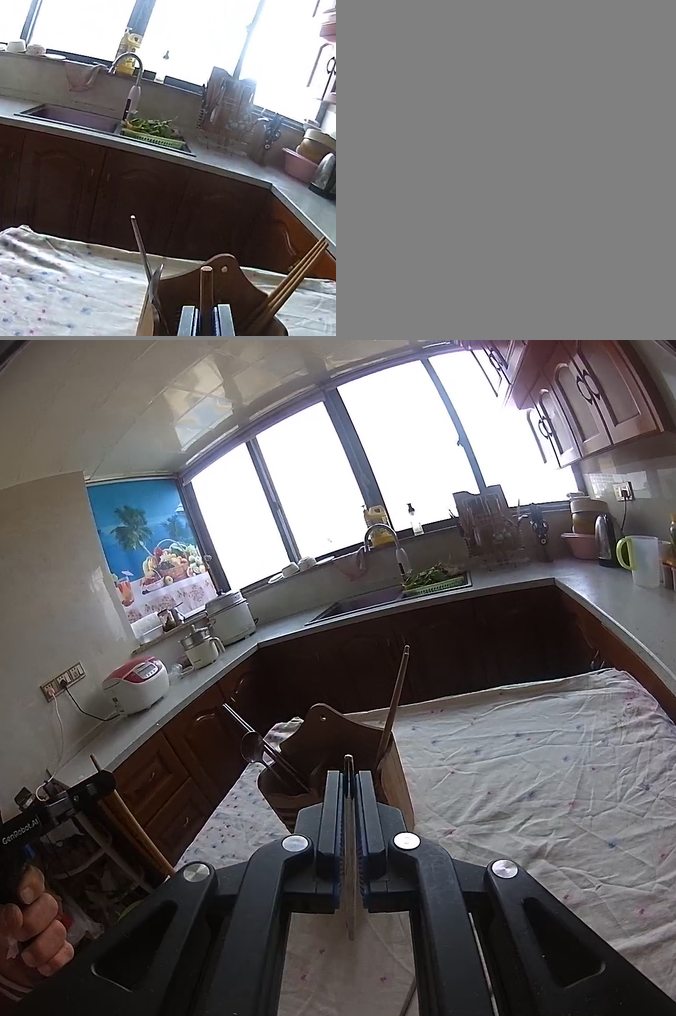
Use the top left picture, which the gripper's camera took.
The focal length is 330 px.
<question>Of the spot at (x=56, y=19) and the floral cloth at (x=47, y=308), is the latter farther from the camera? True or false?</question>
<answer>False.</answer>
<question>Of the spot at (x=98, y=224) and the spot at (x=82, y=28), is the latter farther from the camera? True or false?</question>
<answer>True.</answer>
<question>Of the spot at (x=113, y=84) and the spot at (x=212, y=227), is the latter farther from the camera? True or false?</question>
<answer>False.</answer>
<question>Of the spot at (x=132, y=44) and the spot at (x=154, y=133), is the latter farther from the camera? True or false?</question>
<answer>False.</answer>
